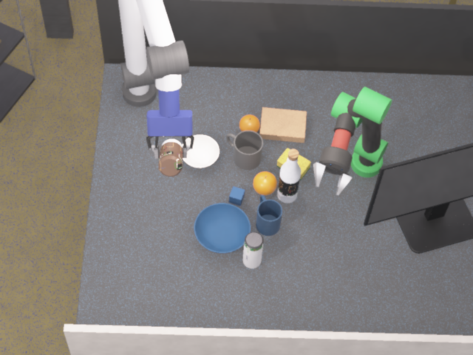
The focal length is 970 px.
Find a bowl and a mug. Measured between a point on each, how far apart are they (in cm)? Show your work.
Bowl: pixel (202, 151), depth ≈ 301.1 cm
Mug: pixel (268, 217), depth ≈ 289.9 cm
Offset in the image plane ≈ 28.3 cm
Depth offset = 301.1 − 289.9 = 11.2 cm
Straight-line distance = √(offset in the image plane² + depth offset²) = √(28.3² + 11.2²) = 30.4 cm
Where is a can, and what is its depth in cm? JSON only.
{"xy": [253, 250], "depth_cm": 271.0}
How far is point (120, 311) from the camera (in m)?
2.731
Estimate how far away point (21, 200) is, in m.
3.642
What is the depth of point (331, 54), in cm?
320.2
